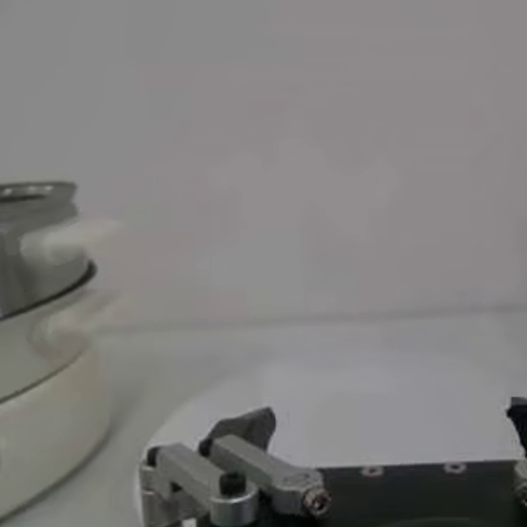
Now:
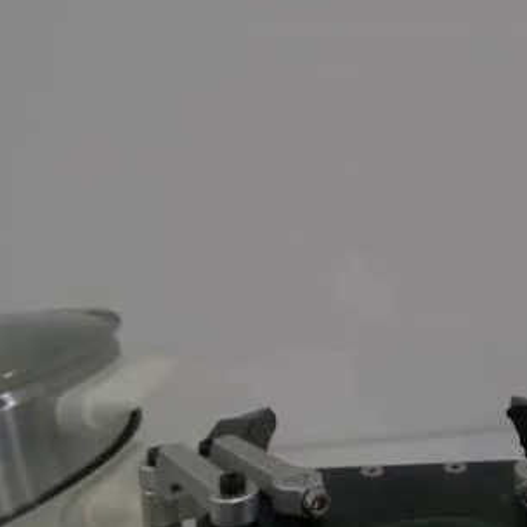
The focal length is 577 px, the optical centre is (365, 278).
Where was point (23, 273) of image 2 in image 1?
out of view
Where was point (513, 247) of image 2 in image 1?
[437, 151]
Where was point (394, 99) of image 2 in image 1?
[334, 5]
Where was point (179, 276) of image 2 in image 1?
[131, 162]
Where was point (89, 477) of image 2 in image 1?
[46, 305]
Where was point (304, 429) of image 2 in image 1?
[244, 307]
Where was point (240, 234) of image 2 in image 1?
[188, 126]
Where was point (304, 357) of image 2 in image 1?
[245, 243]
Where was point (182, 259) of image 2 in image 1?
[134, 146]
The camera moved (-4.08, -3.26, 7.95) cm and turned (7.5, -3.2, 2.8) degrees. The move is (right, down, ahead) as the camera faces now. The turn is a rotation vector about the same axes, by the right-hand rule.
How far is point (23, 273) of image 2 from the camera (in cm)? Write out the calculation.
Same point in image 1: out of view, so can't triangulate
Estimated depth: about 63.9 cm
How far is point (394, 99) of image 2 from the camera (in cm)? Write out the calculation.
Same point in image 1: (334, 5)
Lens distortion: small
With the camera's turn undone = (334, 5) rotated by (-7.5, 3.2, -2.8) degrees = (356, 94)
Disparity in x = 356 - 394 = -38 px
Pixels from centre = 356 - 365 = -9 px
Depth = (focal length * move right - pixels from centre * move ahead) / disparity = (577 * (-4.08) - (-9) * 7.95) / (-38) = (-2354.16 - (-71.55)) / (-38) = -2282.61 / (-38) = 60.1 cm
